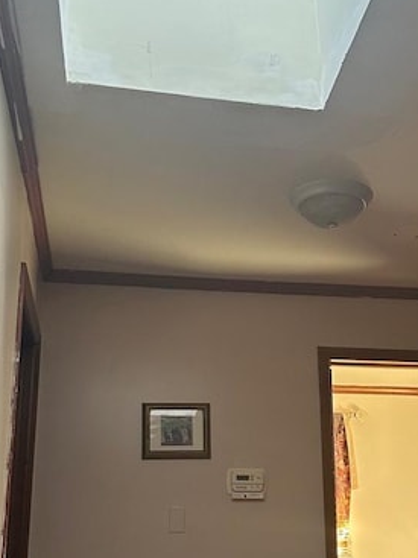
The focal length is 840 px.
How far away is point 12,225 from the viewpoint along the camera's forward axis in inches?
106

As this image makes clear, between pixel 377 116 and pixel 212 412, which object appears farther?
pixel 212 412

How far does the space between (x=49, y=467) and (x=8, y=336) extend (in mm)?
1056

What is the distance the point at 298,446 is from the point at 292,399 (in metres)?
0.22

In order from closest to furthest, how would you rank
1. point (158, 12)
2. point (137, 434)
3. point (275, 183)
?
point (158, 12), point (275, 183), point (137, 434)

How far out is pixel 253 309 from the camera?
3.94m

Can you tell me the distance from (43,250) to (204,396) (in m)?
0.92

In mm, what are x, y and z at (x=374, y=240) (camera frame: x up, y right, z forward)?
(158, 695, 3524)

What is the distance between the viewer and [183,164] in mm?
2938

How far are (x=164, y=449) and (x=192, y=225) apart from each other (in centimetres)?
99

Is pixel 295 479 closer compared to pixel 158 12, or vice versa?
pixel 158 12

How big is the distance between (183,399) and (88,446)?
45 centimetres

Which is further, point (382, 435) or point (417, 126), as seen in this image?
point (382, 435)

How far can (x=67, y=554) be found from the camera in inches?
135

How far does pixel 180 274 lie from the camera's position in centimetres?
389

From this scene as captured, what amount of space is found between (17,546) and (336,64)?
2.21m

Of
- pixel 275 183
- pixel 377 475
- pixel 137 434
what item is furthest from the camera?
pixel 377 475

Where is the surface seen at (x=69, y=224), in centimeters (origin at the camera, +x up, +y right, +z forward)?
(20, -54, 340)

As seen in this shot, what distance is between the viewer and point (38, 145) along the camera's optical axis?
2.82 meters

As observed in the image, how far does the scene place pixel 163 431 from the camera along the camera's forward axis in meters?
3.67

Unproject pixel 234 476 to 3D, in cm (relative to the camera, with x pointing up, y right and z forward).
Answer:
(-87, 11, 364)

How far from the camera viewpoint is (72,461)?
358 centimetres

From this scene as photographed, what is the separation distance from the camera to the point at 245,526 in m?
3.57
